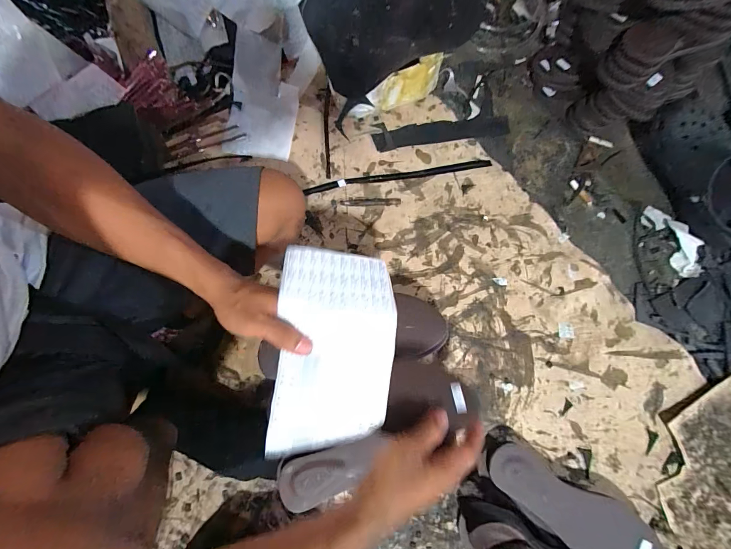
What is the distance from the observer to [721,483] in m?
0.48

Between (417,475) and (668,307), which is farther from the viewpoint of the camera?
(668,307)

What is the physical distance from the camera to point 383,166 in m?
0.58

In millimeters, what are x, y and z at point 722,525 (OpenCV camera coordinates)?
(512, 359, 466)

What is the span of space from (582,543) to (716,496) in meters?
0.23

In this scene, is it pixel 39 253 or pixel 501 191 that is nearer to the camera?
pixel 39 253

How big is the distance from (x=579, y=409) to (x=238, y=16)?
904 millimetres

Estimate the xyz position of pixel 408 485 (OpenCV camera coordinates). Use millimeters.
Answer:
(40, 197, 305)

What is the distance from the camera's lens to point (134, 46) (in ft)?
1.81

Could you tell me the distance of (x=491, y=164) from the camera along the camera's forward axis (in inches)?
23.13

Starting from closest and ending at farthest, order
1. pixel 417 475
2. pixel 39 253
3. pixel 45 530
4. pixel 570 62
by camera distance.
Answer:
1. pixel 45 530
2. pixel 417 475
3. pixel 39 253
4. pixel 570 62

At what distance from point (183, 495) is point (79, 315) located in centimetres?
32.0

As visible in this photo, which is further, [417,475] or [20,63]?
[20,63]

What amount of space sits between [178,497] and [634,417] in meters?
0.71

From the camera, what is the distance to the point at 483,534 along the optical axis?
42.0 centimetres

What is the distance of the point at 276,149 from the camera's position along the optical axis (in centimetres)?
59.1

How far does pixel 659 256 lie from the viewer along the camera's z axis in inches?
21.96

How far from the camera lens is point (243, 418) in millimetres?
510

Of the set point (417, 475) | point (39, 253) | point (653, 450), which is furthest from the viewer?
point (653, 450)

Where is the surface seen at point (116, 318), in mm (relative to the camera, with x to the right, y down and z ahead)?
(-290, 52, 380)

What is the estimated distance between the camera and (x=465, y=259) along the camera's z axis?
0.55m

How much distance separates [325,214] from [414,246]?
167mm

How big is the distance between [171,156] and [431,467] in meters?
0.61
